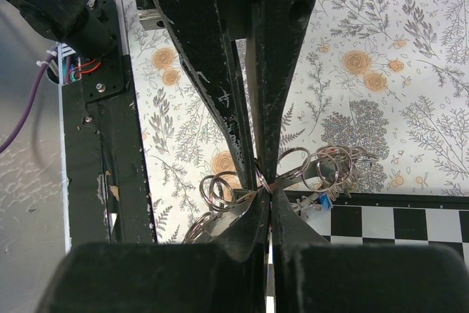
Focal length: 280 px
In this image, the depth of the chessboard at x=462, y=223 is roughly 312 mm.
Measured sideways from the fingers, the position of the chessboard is 213 mm to the right.
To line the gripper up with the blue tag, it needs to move 64 mm to the right.
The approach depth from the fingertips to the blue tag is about 91 mm.
